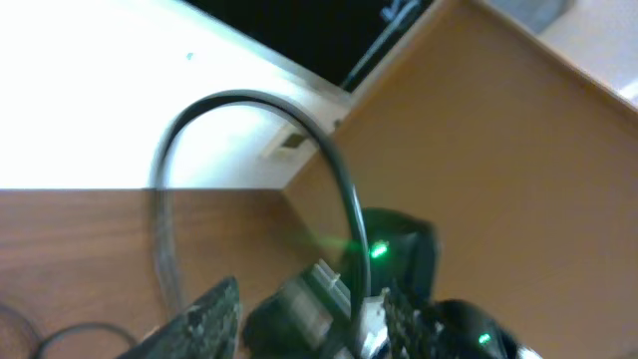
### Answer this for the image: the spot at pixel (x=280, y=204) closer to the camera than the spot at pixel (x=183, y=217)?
nope

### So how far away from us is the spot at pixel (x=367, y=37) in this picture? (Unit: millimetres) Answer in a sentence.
The camera is separated from the spot at pixel (x=367, y=37) by 902 millimetres.

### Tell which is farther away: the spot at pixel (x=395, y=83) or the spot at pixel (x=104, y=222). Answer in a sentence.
Comparing the spot at pixel (x=395, y=83) with the spot at pixel (x=104, y=222), the object at greater depth is the spot at pixel (x=395, y=83).

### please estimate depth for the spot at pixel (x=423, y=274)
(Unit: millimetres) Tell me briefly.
The spot at pixel (x=423, y=274) sits 237 millimetres from the camera.

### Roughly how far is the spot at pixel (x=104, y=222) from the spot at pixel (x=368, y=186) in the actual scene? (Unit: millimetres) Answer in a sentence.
As the crow flies, the spot at pixel (x=104, y=222) to the spot at pixel (x=368, y=186) is 658 millimetres.

